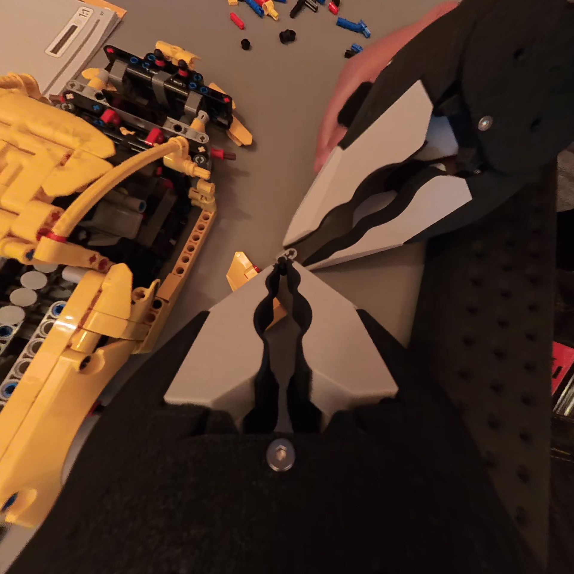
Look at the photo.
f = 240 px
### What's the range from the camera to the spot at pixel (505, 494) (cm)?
Roughly 13.7 centimetres.

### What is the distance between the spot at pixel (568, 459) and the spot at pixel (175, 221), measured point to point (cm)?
Roughly 38.4 centimetres.

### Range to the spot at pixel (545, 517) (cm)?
Roughly 13.8 centimetres.

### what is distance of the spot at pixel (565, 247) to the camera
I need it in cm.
Roughly 29.4 centimetres.

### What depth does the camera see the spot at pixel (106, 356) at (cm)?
Roughly 10.2 centimetres.

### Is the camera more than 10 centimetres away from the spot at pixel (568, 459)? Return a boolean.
True

